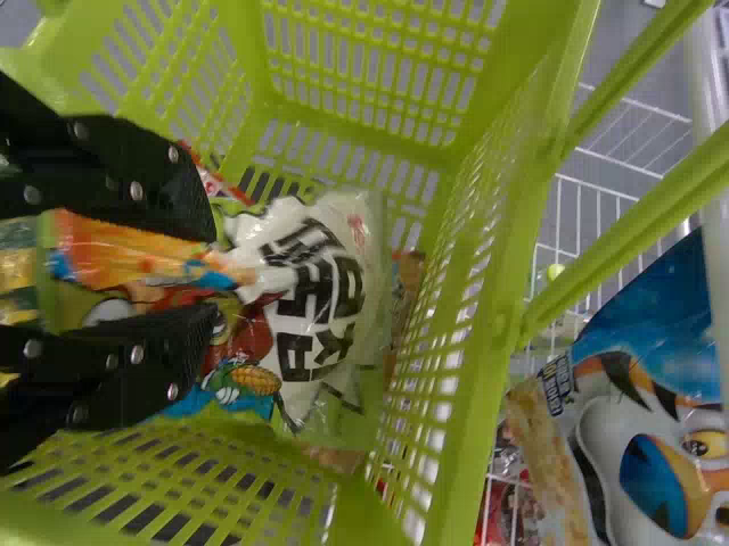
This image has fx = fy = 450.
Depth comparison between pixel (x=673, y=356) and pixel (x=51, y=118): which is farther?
pixel (x=673, y=356)
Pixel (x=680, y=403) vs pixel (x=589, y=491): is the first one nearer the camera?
yes
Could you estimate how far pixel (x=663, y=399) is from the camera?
267 mm
